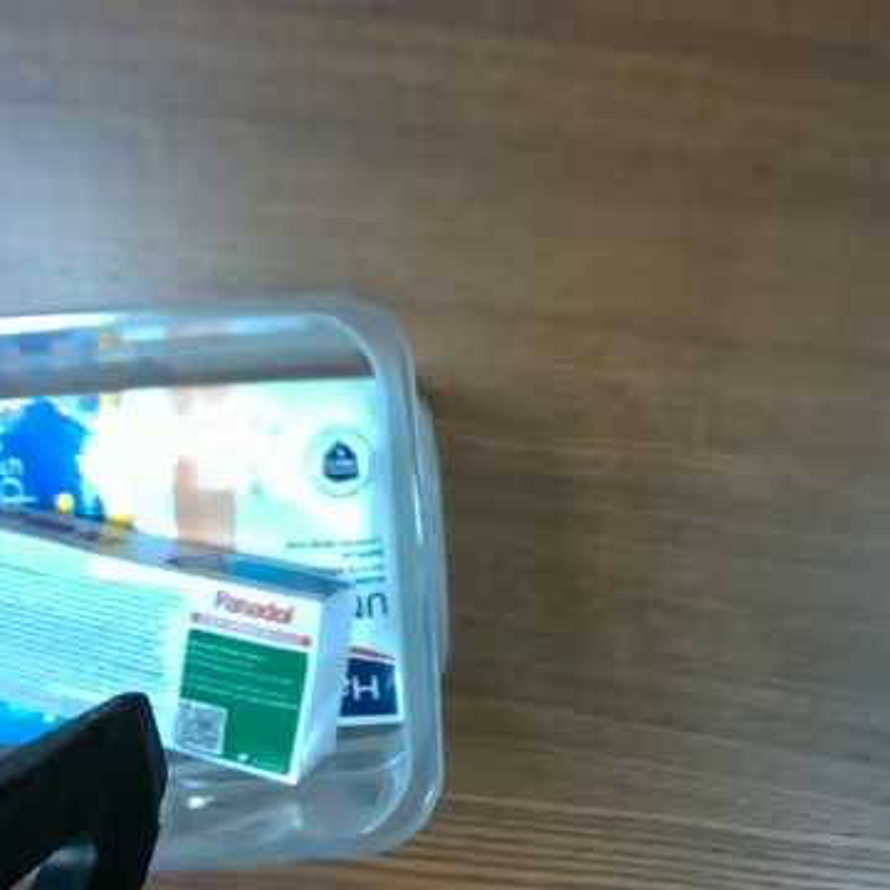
Q1. What's the approach distance from the fingertips to the container at pixel (241, 819) in metres?
A1. 0.072

Q2. Measure the sideways offset of the container at pixel (241, 819) from the jaws. I need it in metres.
A2. left 0.083

Q3. How much up or down, in gripper terms, separates the jaws' aim from the container at pixel (241, 819) in metres?
A3. down 0.101

